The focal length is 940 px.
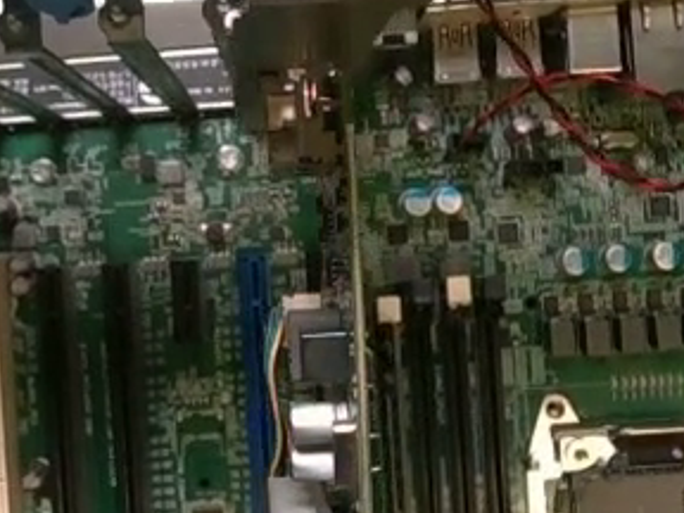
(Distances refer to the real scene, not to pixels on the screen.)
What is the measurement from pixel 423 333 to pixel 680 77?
10.1 centimetres

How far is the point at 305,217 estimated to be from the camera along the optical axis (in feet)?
0.945

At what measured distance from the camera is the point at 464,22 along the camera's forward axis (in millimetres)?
272

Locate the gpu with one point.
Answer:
(317, 402)

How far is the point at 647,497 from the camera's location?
0.957 feet

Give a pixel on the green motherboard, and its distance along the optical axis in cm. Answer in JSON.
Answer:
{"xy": [193, 473], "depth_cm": 28.7}

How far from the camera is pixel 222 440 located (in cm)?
28.7

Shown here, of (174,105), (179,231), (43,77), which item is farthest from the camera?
(179,231)

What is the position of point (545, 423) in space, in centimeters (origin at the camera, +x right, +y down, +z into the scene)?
(6.0, 5.0, 29.2)

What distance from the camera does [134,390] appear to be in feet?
0.926

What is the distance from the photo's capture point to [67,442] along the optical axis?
0.927 ft

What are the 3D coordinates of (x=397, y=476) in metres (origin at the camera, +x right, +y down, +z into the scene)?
(0.016, 0.066, 0.288)

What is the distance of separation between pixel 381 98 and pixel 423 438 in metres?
0.104

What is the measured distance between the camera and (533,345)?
29.2cm

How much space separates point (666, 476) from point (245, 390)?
12.8 centimetres

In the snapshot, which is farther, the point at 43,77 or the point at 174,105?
the point at 174,105

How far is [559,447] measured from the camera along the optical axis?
28.9 centimetres

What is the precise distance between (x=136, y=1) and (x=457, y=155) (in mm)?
136
